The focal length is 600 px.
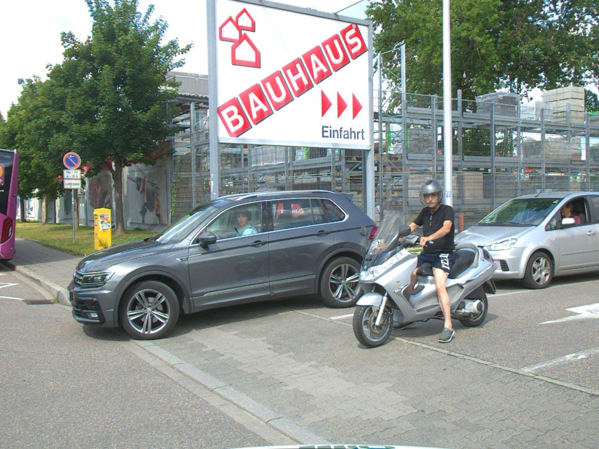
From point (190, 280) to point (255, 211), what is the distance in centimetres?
133

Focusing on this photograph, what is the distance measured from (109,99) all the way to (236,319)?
18.2m

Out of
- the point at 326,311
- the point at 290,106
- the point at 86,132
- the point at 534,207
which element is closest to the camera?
the point at 326,311

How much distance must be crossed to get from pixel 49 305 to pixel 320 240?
4.91 metres

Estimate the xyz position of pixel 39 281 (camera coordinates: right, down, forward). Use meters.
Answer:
(-5.55, 1.15, 13.06)

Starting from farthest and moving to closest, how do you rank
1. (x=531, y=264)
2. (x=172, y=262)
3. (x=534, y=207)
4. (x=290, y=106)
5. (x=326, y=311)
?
1. (x=290, y=106)
2. (x=534, y=207)
3. (x=531, y=264)
4. (x=326, y=311)
5. (x=172, y=262)

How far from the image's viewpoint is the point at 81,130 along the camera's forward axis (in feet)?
78.6

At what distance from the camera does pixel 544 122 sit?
20348 millimetres

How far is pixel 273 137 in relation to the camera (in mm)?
13017

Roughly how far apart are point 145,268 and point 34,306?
3.73m

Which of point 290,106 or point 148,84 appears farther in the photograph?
point 148,84

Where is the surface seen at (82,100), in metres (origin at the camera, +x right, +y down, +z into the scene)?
(-8.67, -4.73, 24.41)

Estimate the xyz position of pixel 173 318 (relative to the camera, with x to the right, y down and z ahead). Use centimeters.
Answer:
(-154, 110, 744)

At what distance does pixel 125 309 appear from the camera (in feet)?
24.6

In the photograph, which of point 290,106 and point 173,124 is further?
point 173,124

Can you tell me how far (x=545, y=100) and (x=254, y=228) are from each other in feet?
51.2

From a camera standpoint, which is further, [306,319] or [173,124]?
[173,124]

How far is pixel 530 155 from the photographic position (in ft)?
70.2

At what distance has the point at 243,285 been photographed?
25.9 feet

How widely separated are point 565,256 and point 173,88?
64.2 feet

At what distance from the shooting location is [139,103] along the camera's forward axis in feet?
82.4

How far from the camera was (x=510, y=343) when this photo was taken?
6078 millimetres

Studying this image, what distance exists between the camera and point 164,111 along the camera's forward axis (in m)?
26.1
